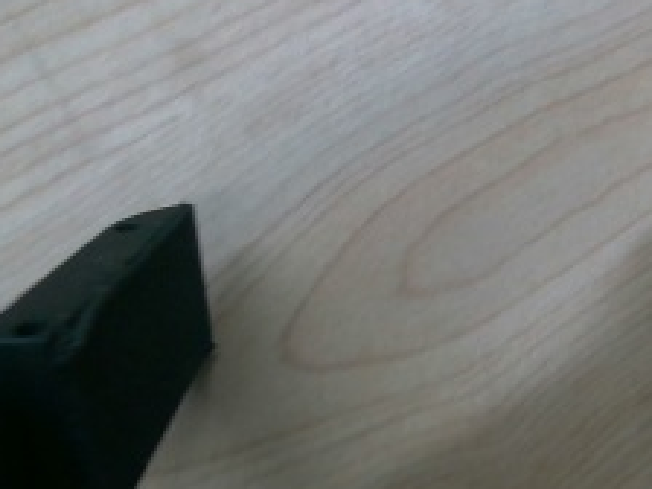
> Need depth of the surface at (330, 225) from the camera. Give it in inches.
4.2 in
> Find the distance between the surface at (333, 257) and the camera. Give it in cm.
10.6 cm
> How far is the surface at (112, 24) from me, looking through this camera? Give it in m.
0.117 m
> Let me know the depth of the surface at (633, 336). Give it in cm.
9.9 cm
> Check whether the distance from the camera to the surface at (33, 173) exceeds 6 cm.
yes
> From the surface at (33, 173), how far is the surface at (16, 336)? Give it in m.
0.058 m
